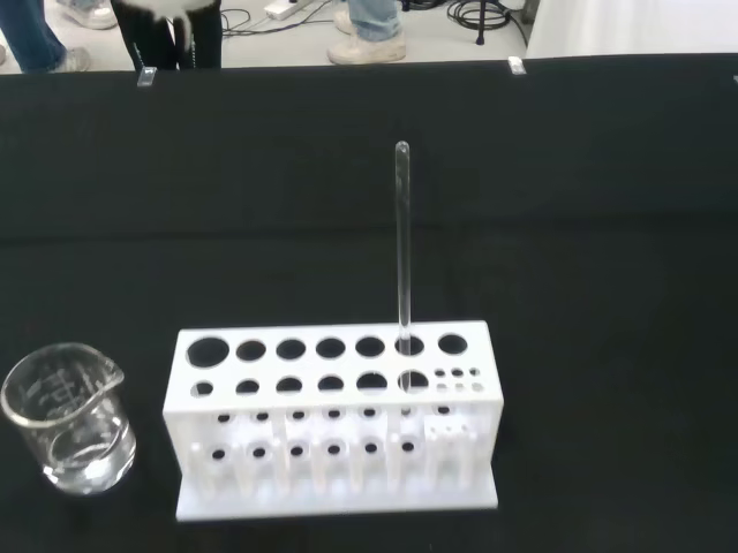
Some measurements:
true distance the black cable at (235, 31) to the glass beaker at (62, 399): 239.4 cm.
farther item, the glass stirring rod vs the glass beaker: The glass beaker.
